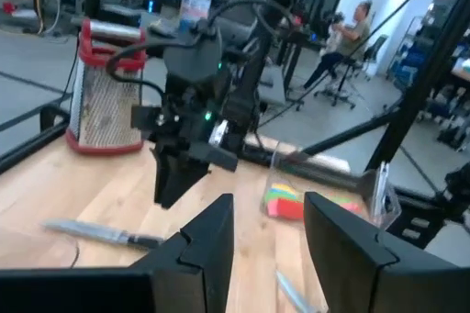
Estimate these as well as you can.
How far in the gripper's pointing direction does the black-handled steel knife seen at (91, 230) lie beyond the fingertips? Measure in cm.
roughly 27.7 centimetres
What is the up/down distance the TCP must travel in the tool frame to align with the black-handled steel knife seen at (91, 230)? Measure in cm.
20.8 centimetres down
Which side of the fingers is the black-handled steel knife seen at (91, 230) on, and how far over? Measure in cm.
23.3 centimetres to the left
